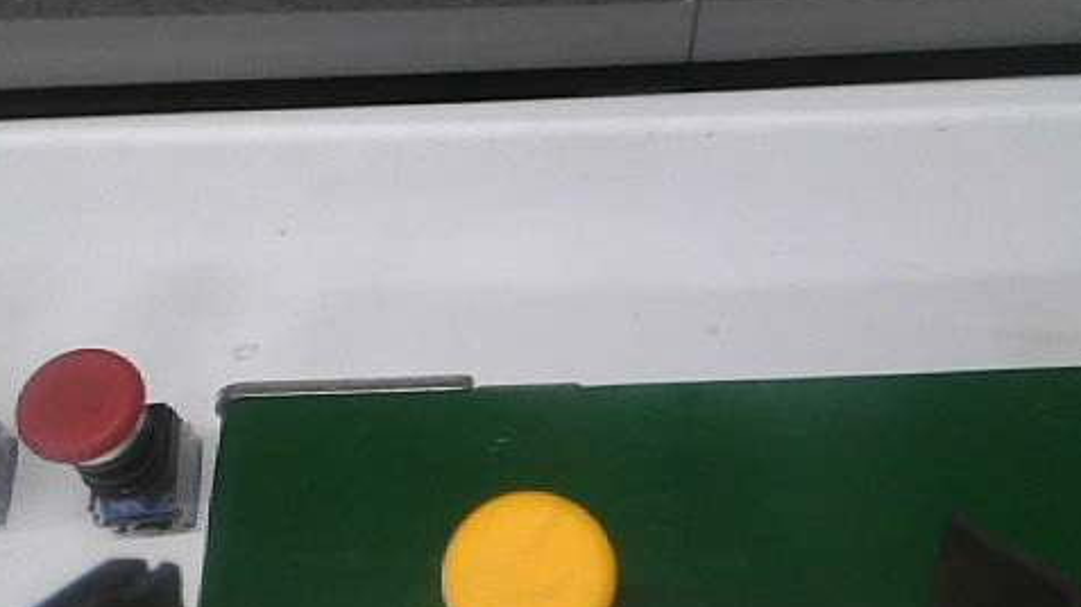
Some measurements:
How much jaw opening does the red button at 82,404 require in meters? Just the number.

0.037

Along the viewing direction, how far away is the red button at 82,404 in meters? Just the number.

0.337

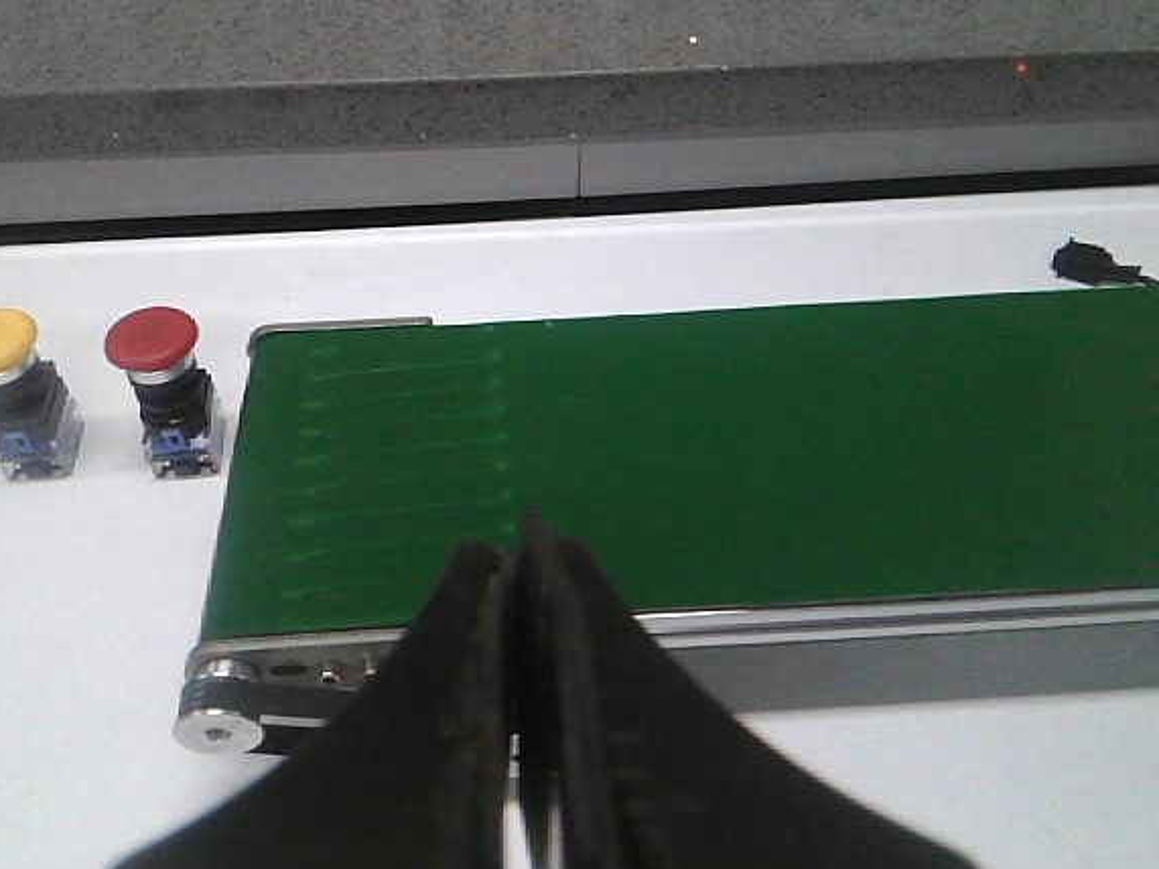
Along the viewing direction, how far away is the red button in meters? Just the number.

0.422

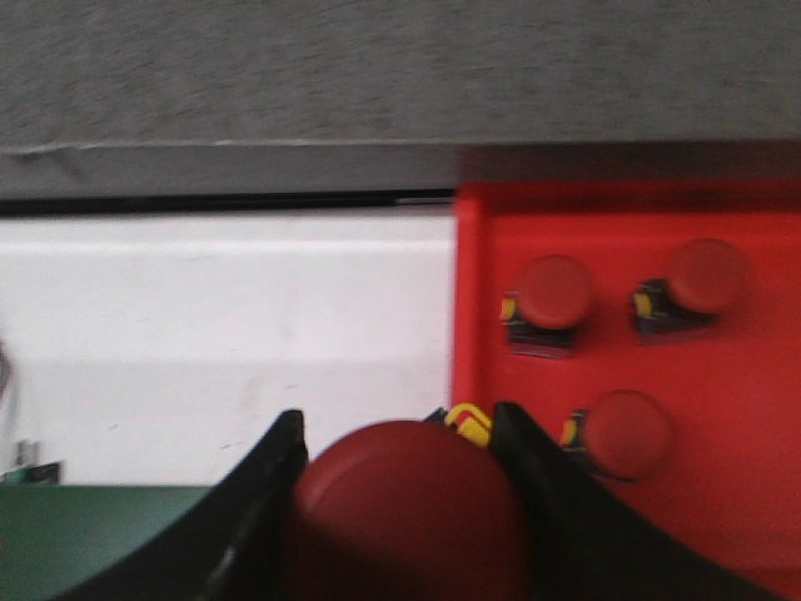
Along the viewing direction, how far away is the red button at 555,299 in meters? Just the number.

0.300

